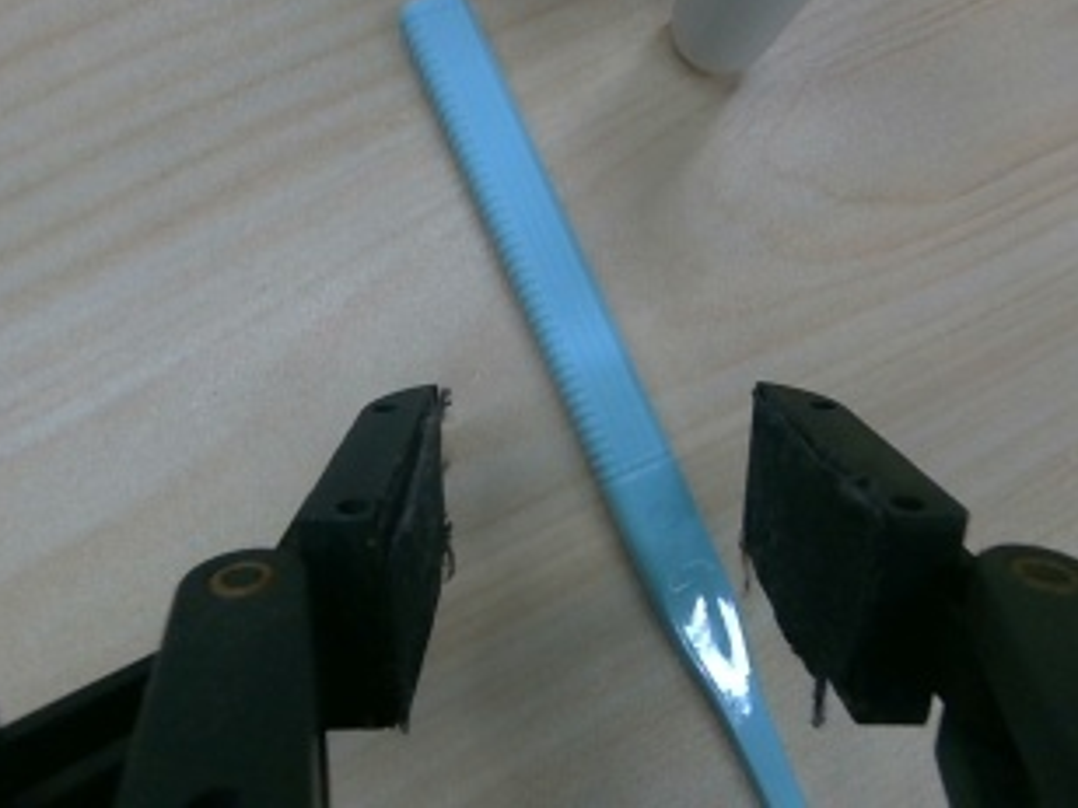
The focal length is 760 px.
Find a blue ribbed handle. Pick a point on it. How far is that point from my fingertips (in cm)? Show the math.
Where the fingertips would meet: at (603, 438), depth ≈ 11.4 cm
Blue ribbed handle: at (624, 438), depth ≈ 12.3 cm
Forward = object depth - fingertip depth = 12.3 - 11.4 = 0.9 cm
Right of the fingertips ≈ 0.4 cm
Down from the fingertips ≈ 0.1 cm
Total distance = √(forward² + right² + down²) = √(0.9² + 0.4² + 0.1²) = 1.0 cm
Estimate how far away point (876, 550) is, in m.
0.070
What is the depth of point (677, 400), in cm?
12.8
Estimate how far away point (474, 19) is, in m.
0.130
